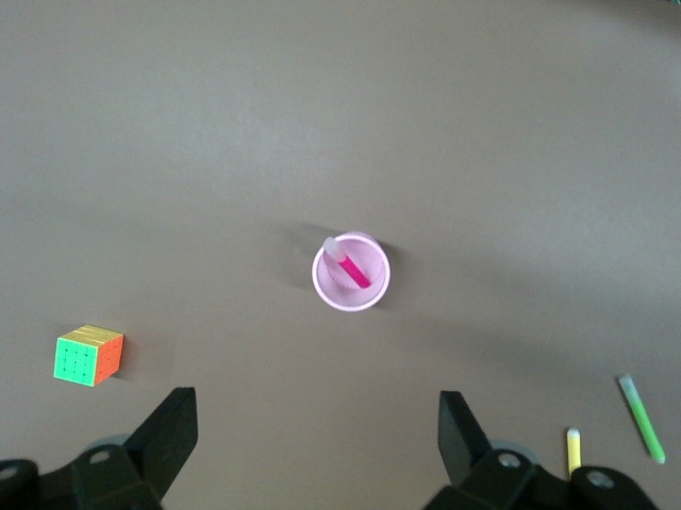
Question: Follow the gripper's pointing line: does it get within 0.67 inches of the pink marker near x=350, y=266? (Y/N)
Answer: N

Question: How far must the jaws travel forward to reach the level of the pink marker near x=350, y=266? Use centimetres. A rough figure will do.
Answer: 34 centimetres

